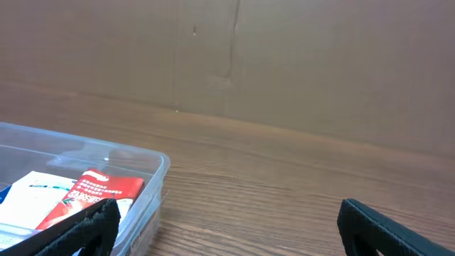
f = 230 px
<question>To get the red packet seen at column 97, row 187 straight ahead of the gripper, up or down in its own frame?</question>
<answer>It's down.</answer>
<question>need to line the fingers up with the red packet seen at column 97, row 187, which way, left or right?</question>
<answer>The red packet seen at column 97, row 187? left.</answer>
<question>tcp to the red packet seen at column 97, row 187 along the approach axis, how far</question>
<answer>13.2 cm from the fingertips.</answer>
